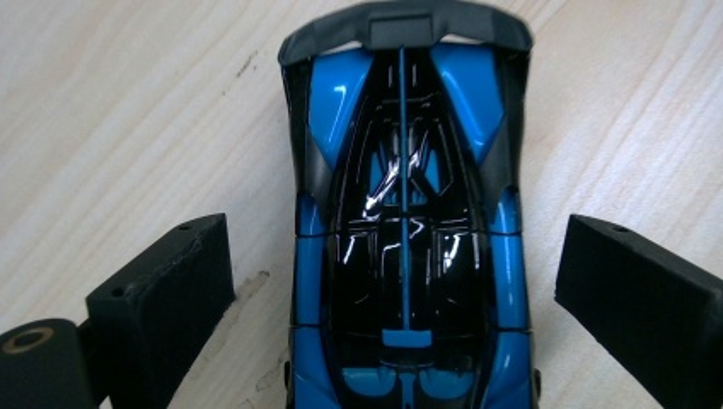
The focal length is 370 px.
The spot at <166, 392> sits 67 mm from the camera.
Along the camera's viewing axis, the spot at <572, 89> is 124 mm out.
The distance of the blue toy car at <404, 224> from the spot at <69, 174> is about 137 mm.
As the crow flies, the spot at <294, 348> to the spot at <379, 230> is 39 mm.
